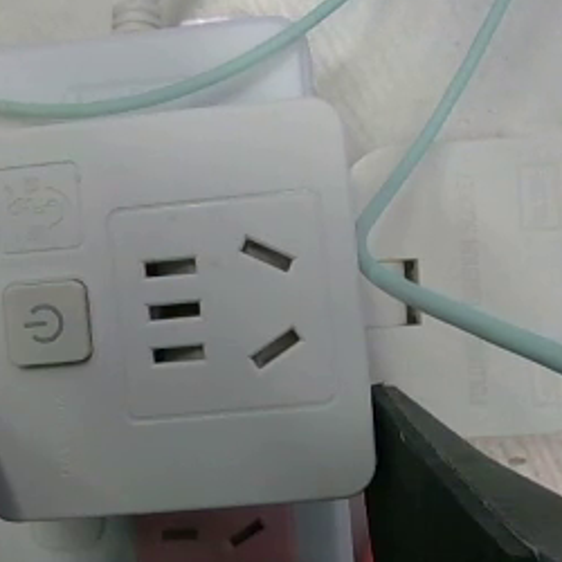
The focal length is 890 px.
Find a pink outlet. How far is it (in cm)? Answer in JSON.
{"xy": [225, 540], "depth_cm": 18.6}
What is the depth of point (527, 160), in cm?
20.6
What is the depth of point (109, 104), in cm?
19.2
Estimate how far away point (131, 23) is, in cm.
21.4
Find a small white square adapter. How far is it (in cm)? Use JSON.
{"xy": [169, 248], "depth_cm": 13.1}
